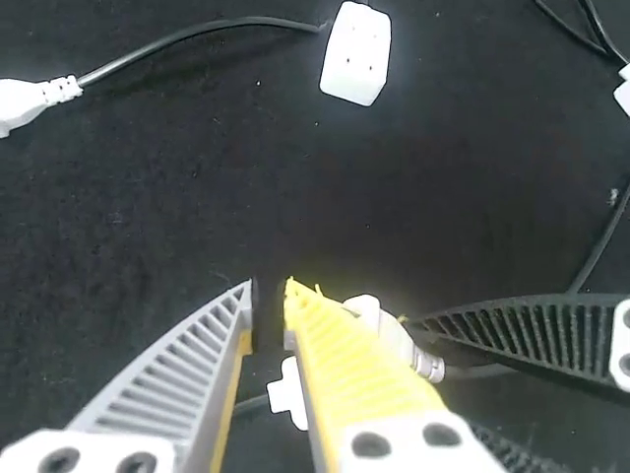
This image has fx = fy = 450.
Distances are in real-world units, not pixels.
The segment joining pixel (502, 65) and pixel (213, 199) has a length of 198 mm.
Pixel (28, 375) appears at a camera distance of 175 mm.
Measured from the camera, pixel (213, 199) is 212 mm away.
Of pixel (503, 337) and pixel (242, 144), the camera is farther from pixel (242, 144).
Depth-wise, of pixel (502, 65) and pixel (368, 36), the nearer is pixel (368, 36).
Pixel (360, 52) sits 227 mm from the camera.
